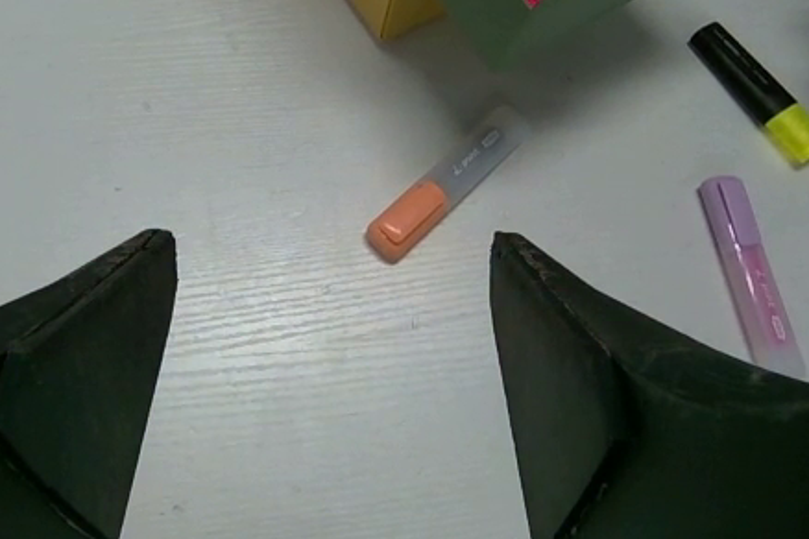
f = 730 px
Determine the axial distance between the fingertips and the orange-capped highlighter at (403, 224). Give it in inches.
About 5.4 inches.
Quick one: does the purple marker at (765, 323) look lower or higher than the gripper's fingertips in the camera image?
The purple marker at (765, 323) is lower in the camera image.
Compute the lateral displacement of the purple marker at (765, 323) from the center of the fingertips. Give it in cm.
My estimate is 22.5 centimetres right.
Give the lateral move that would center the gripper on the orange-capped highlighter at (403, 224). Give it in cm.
That's 3.0 centimetres right.
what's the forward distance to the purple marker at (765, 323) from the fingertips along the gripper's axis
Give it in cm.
Estimated 9.9 centimetres.
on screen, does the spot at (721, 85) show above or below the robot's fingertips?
In the frame, the spot at (721, 85) is above the robot's fingertips.
